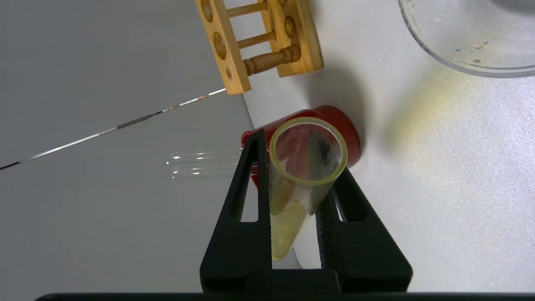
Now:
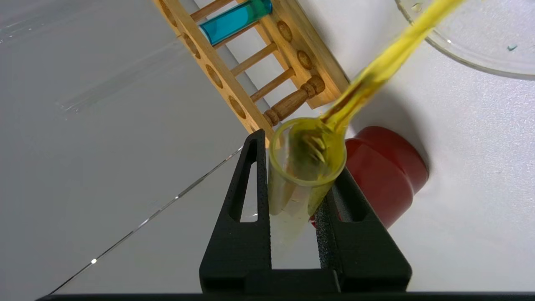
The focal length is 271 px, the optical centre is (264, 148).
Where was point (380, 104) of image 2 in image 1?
[342, 86]
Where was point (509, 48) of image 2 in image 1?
[457, 49]
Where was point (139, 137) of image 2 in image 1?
[89, 53]
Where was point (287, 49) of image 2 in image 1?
[277, 12]
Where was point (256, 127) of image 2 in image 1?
[234, 72]
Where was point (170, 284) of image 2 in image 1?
[85, 214]
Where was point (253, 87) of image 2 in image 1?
hidden
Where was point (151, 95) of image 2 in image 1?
[115, 12]
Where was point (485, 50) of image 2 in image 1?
[442, 46]
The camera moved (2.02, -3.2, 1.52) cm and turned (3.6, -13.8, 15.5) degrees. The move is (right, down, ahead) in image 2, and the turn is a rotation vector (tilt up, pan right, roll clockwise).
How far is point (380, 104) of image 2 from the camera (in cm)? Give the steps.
In image 1: (342, 86)
Lens distortion: small
Without the rotation = (342, 86) rotated by (-3.6, 13.8, -15.5) degrees = (397, 69)
Parallax in y = 69 - 104 = -35 px
Pixels from centre = 69 - 148 = -79 px
Depth = (focal length * move down - pixels from centre * move ahead) / parallax = (271 * (-3.2) - (-79) * 1.52) / (-35) = (-867.2 - (-120.08)) / (-35) = -747.12 / (-35) = 21.3 cm
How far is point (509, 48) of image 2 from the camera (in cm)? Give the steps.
In image 1: (457, 49)
Lens distortion: small
Without the rotation = (457, 49) rotated by (-3.6, 13.8, -15.5) degrees = (527, -18)
Parallax in y = -18 - 48 = -66 px
Pixels from centre = -18 - 148 = -166 px
Depth = (focal length * move down - pixels from centre * move ahead) / parallax = (271 * (-3.2) - (-166) * 1.52) / (-66) = (-867.2 - (-252.32)) / (-66) = -614.88 / (-66) = 9.3 cm
